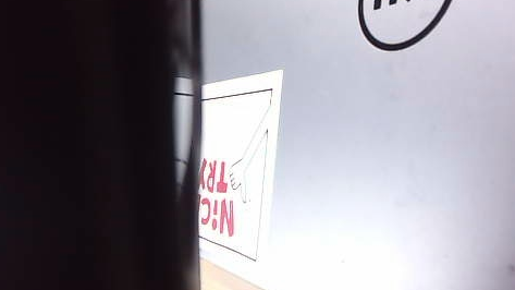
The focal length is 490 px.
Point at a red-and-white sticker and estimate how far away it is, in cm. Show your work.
Pixel: (237, 169)
Edge pixels: (231, 249), (243, 78)
Size in the image = sqrt((243 - 231)^2 + (249 - 78)^2) = 171 px
Actual size: about 8.4 cm
Depth = focal length * actual size / size in the image = 490 * 8.4 / 171 = 24.1 cm
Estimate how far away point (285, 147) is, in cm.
20.7
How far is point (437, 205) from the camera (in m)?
0.139
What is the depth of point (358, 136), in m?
0.170
